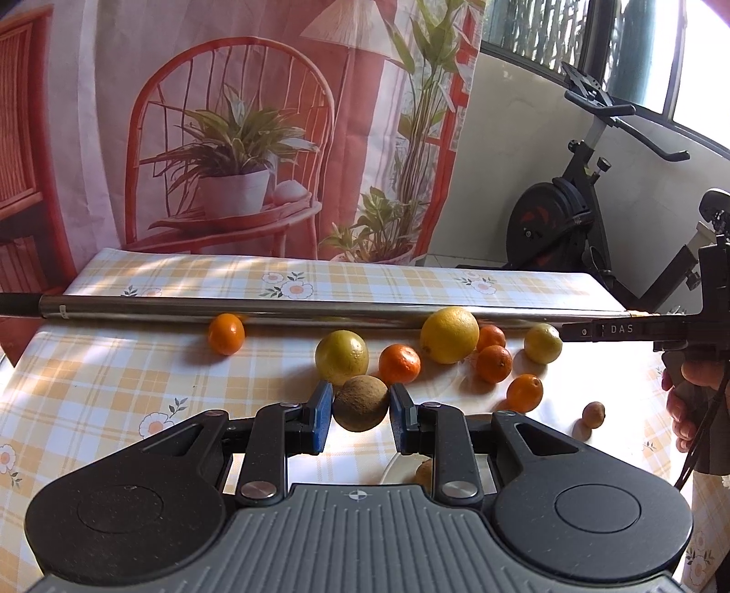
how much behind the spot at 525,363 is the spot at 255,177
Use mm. 223 mm
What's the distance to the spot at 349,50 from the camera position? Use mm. 533 mm
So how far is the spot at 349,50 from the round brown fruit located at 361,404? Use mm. 678 mm
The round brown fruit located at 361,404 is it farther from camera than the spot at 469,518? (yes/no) Yes
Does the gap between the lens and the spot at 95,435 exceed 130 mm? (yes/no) Yes
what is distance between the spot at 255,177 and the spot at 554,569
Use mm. 655 mm
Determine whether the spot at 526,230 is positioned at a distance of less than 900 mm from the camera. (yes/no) No
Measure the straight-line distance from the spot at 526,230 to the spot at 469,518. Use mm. 1473 mm
